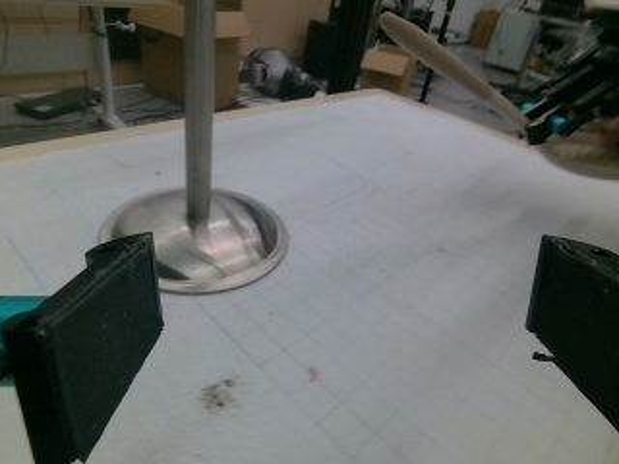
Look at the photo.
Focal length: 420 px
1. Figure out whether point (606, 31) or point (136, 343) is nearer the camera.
point (136, 343)
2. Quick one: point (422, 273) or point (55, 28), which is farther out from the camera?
point (55, 28)
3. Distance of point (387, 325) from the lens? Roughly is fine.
29 cm
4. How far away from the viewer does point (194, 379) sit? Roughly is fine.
23 cm
